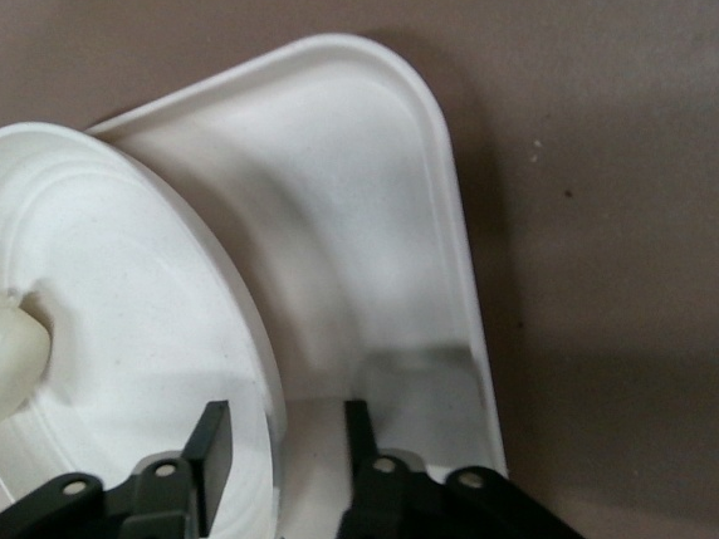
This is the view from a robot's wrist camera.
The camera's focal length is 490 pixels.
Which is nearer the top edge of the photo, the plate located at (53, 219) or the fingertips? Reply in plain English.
The plate located at (53, 219) is nearer the top of the photo than the fingertips.
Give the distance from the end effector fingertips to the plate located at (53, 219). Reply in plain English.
The plate located at (53, 219) sits 13.8 cm from the gripper's fingertips.
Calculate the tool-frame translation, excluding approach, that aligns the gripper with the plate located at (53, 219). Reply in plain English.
The sideways and vertical offset from the gripper's axis to the plate located at (53, 219) is 10.6 cm to the left and 6.7 cm up.
